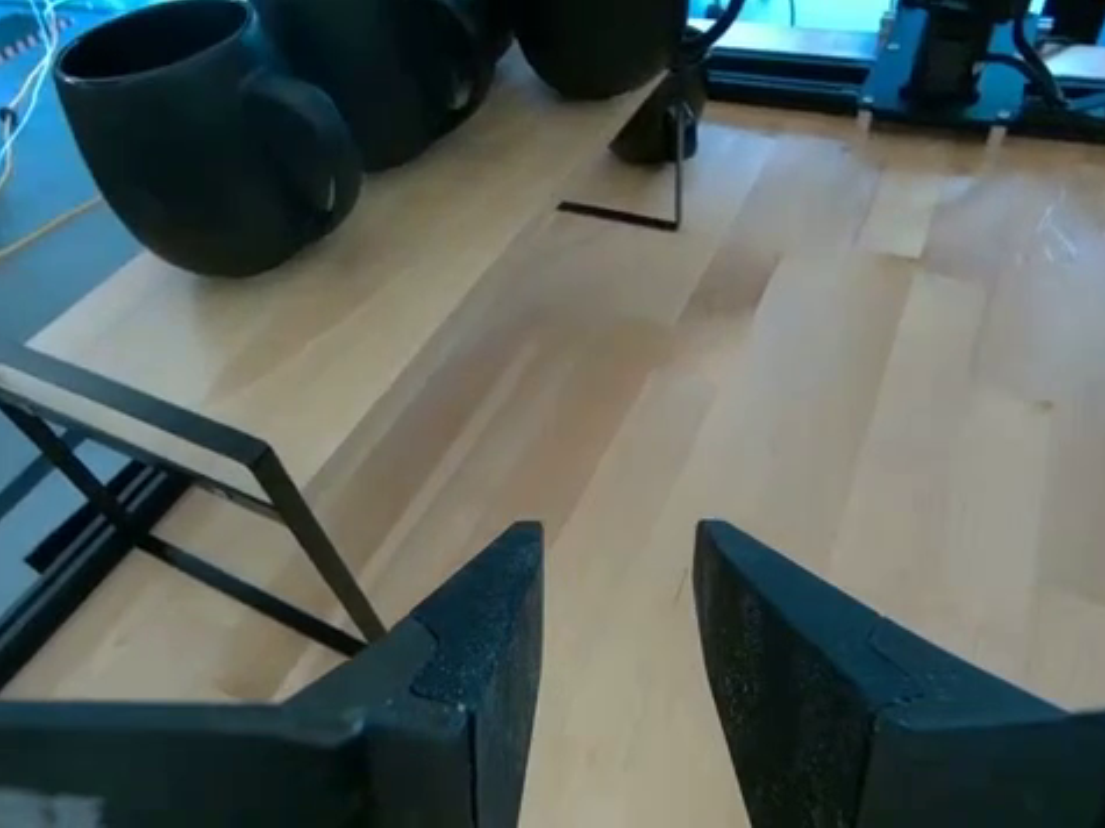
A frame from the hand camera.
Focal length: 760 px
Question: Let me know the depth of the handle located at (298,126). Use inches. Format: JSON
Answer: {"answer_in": 12.4}

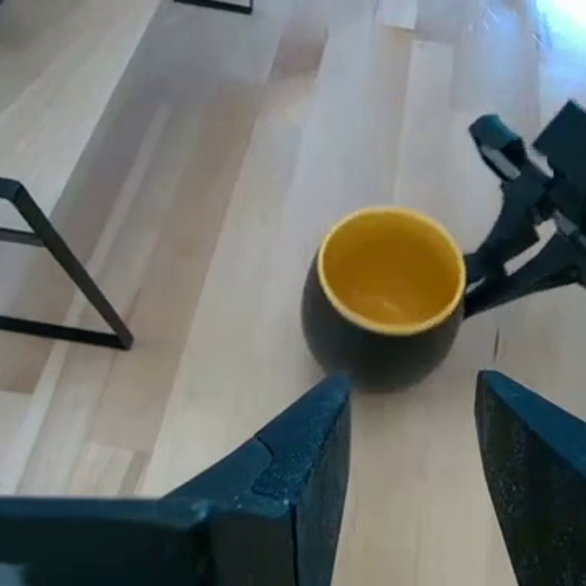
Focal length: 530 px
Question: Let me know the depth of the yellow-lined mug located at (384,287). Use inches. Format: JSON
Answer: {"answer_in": 14.4}

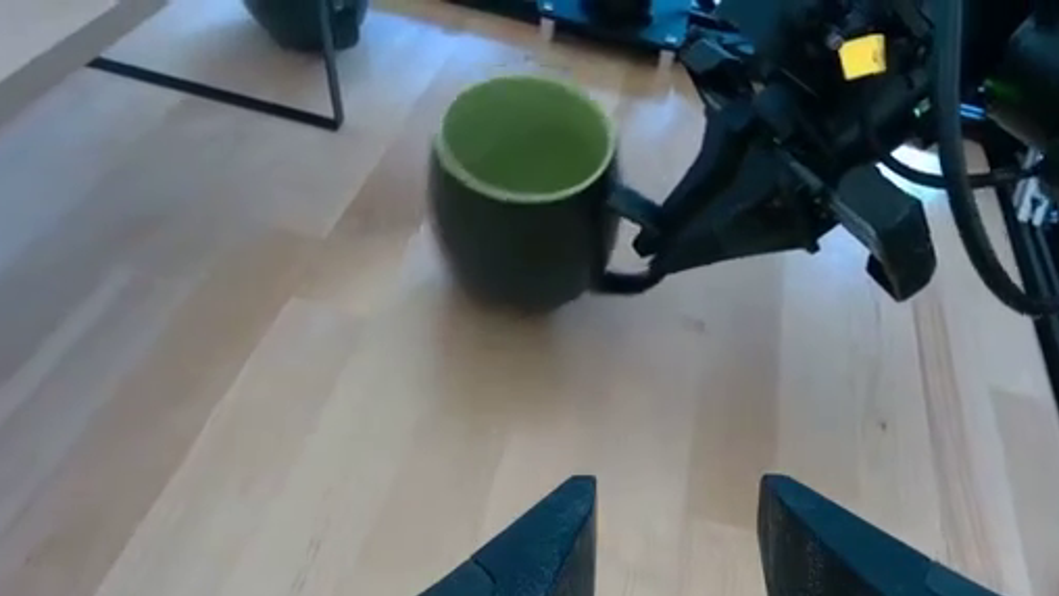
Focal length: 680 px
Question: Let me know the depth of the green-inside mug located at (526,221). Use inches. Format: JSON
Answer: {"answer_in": 12.4}

